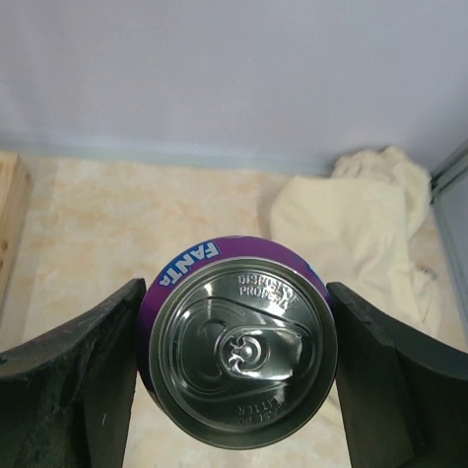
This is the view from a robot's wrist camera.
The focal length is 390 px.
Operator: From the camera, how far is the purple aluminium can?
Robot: around 10.7 cm
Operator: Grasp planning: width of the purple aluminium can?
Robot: around 5.9 cm
